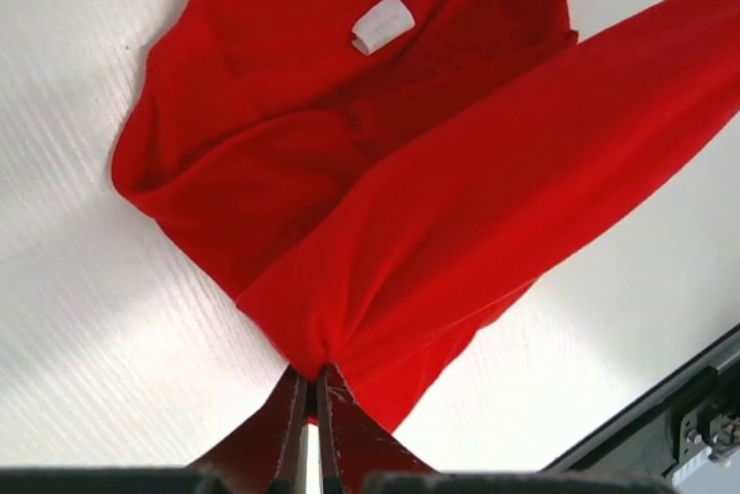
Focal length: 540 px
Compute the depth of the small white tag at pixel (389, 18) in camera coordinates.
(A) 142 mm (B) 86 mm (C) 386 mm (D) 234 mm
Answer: D
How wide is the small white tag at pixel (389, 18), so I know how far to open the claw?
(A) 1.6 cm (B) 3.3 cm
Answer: A
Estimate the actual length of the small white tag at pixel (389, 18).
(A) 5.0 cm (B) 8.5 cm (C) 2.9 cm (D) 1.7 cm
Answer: C
